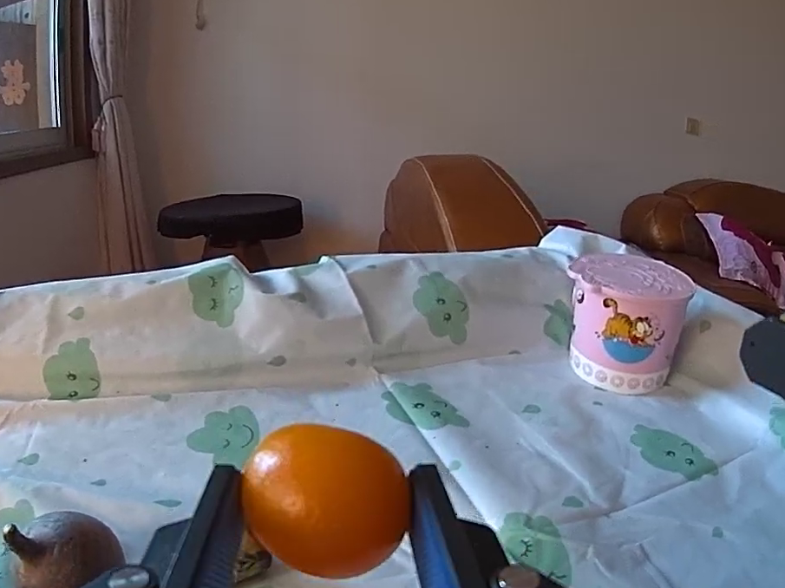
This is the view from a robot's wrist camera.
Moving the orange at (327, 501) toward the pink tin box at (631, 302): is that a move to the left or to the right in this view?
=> right
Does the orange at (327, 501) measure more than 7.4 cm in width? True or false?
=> false
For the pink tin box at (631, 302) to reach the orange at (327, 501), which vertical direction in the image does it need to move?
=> down
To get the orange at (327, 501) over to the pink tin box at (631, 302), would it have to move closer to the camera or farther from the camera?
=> farther
